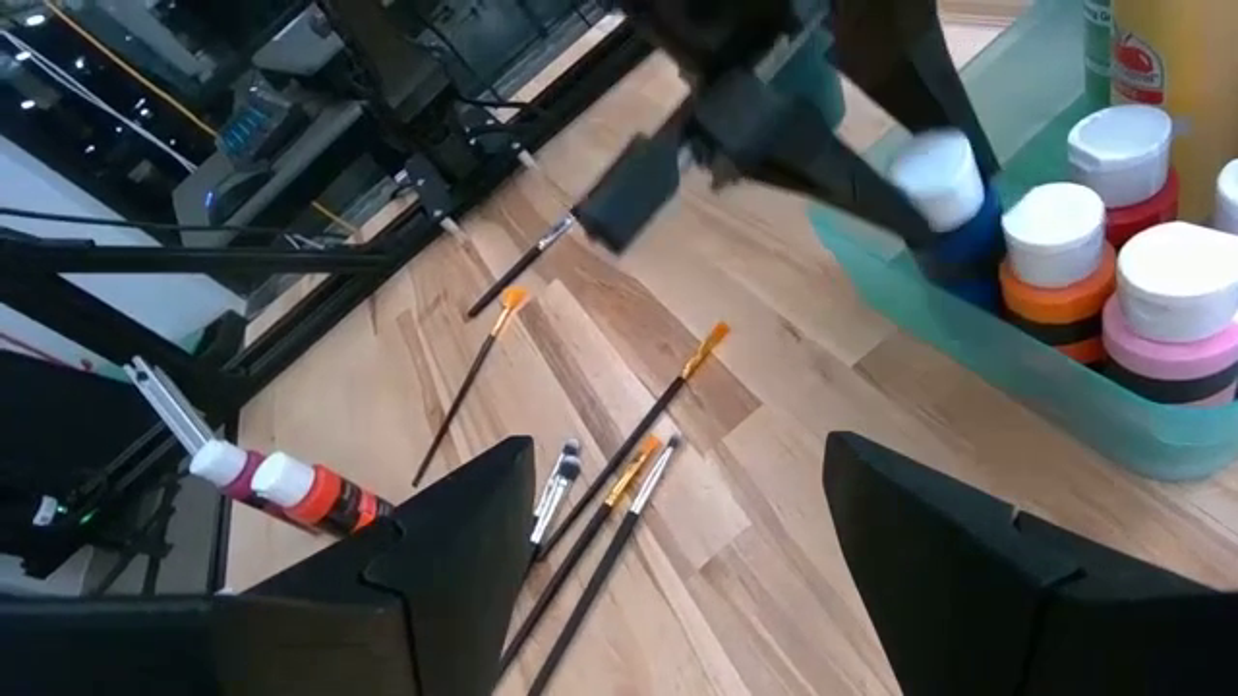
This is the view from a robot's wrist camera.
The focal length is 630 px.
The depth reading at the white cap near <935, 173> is 0.20 metres.
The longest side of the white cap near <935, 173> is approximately 0.03 metres.
